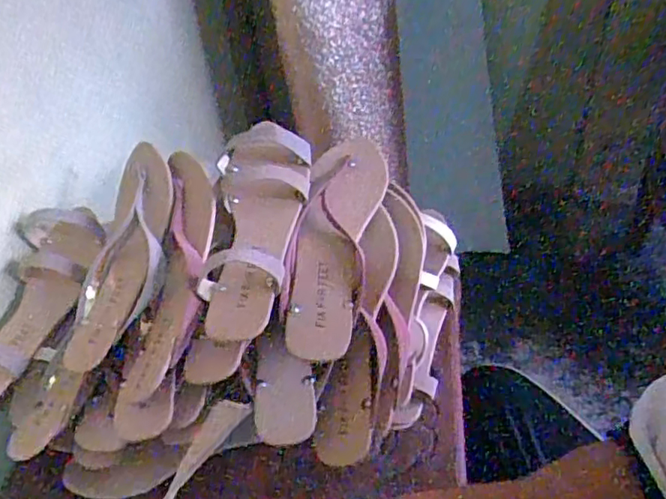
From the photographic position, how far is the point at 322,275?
1.629 feet

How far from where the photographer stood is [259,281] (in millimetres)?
463

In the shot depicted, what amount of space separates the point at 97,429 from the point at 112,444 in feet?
0.060

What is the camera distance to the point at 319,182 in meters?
0.530

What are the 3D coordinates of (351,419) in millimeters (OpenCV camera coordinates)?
(16, 146, 484)

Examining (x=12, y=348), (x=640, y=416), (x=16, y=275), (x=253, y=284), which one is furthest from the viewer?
(x=16, y=275)

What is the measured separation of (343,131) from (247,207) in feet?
0.490

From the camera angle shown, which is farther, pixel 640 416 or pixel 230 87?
pixel 230 87

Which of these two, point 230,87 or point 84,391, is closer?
point 84,391

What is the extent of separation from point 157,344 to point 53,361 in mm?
135

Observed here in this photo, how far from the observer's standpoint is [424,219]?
0.571m

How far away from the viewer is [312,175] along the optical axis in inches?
20.97

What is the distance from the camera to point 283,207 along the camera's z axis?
529 millimetres

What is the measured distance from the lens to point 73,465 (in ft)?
1.650

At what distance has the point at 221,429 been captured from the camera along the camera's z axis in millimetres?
466

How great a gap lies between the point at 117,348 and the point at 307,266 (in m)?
0.179

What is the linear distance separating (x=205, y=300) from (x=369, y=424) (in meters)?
0.176

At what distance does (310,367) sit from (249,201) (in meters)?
0.163

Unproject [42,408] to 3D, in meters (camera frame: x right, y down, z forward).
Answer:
(-0.264, 0.145, 0.514)

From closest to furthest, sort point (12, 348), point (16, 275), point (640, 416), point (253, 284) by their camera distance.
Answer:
point (640, 416) < point (253, 284) < point (12, 348) < point (16, 275)

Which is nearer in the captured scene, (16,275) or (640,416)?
(640,416)

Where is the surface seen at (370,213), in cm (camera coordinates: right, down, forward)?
(3.6, -3.4, 53.5)

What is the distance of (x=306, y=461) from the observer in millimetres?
465
